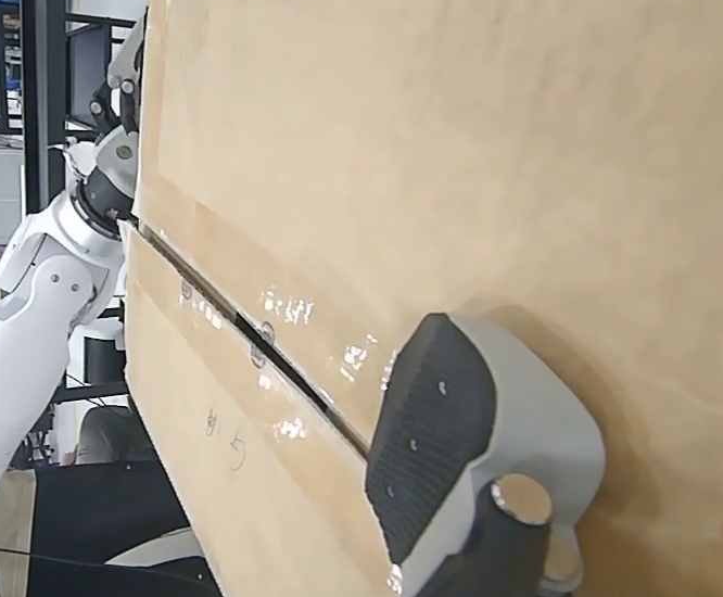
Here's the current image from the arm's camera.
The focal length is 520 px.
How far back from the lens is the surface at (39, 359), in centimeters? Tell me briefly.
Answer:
About 41.7 centimetres from the camera.
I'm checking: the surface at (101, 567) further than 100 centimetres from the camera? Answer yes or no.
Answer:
no
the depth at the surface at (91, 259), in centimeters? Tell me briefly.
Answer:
About 39.4 centimetres.
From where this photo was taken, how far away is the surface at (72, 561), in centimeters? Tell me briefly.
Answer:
Roughly 73.4 centimetres.
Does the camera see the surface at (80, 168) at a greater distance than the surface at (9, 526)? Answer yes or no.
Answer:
no
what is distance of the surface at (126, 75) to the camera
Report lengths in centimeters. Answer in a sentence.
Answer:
I'd estimate 34.8 centimetres.
